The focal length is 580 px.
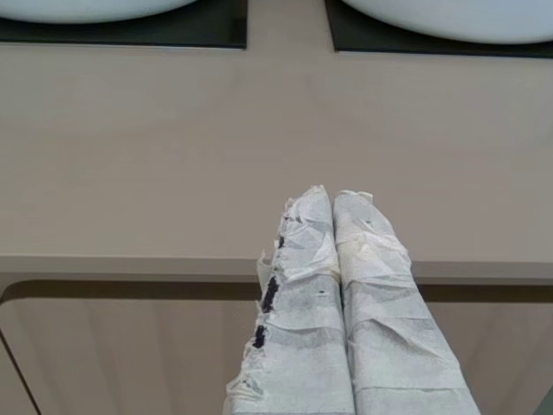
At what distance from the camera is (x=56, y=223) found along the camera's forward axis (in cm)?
36.9

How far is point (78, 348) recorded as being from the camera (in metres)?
0.39

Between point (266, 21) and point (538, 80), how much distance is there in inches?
10.61

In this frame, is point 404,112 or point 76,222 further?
point 404,112

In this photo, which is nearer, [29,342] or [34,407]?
[29,342]

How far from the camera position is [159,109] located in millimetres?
472

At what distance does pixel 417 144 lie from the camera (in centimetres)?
45.3

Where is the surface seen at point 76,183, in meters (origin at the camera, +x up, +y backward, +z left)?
(0.016, -0.399, 0.137)

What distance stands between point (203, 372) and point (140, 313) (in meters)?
0.08

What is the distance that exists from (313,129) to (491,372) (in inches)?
9.09

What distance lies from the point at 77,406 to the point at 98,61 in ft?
0.97

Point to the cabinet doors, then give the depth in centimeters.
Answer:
[71,405], 44.3 centimeters

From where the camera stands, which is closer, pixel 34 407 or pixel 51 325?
pixel 51 325

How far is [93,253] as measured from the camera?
0.35 m

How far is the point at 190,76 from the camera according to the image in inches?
20.18

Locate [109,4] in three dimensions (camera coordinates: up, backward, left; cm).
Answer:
(18.9, -55.3, 15.6)

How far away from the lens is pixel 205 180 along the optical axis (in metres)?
0.41

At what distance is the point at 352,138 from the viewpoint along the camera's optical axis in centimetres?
45.5
